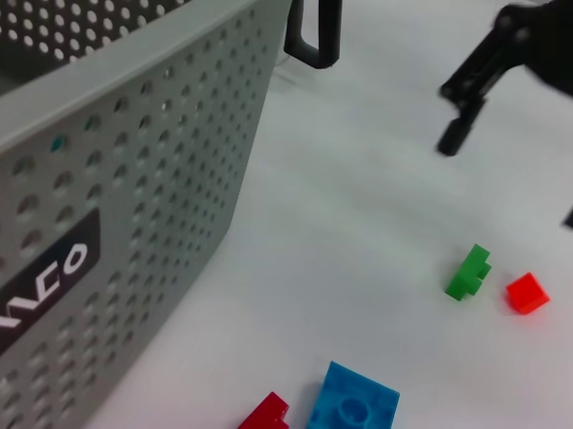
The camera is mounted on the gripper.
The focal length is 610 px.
If we want the green block at pixel (474,268) and the blue block at pixel (352,401) less likely to touch, which way should the blue block at pixel (352,401) be nudged sideways in the picture, right or left?
=> left
If the blue block at pixel (352,401) and the red block at pixel (526,293) traded places in a tray, with the red block at pixel (526,293) moving to where the blue block at pixel (352,401) is, which way in the image would the red block at pixel (526,293) move, left or right?
=> left
Sorting the red block at pixel (526,293) and the blue block at pixel (352,401) by pixel row counted from the top, largest first, which ends up first in the list: the blue block at pixel (352,401) or the red block at pixel (526,293)?
=> the blue block
Suppose the gripper picks items starting from the bottom of the frame and working up. Which of the blue block at pixel (352,401) or the red block at pixel (526,293) does it pick first?
=> the blue block
With the gripper at the image centre, which of its sides is less likely to bump the green block at pixel (474,268), right or left?
=> left
